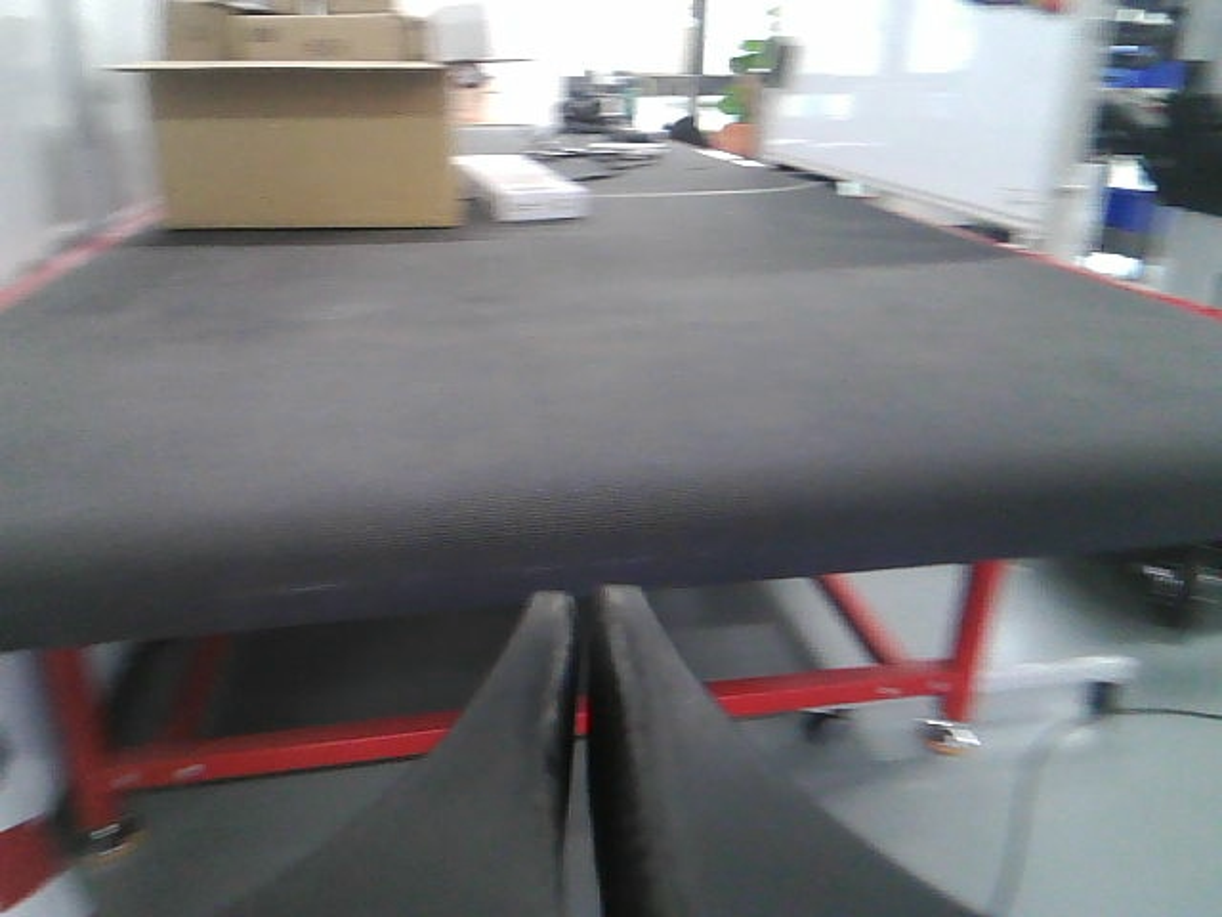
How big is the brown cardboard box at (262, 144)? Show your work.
True size ≈ 42.8 cm
Endpoints: (157, 144), (449, 144)
Size in pixels = 449 - 157 = 292 px
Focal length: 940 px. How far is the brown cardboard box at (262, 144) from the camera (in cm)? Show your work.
Distance = focal length × true size / size in pixels = 940 × 42.8 / 292 = 137.8 cm
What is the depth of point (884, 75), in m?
1.763
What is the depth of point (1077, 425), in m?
0.718
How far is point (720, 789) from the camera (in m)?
0.078
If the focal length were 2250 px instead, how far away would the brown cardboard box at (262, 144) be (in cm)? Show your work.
Distance = focal length × true size / size in pixels = 2250 × 42.8 / 292 = 329.8 cm
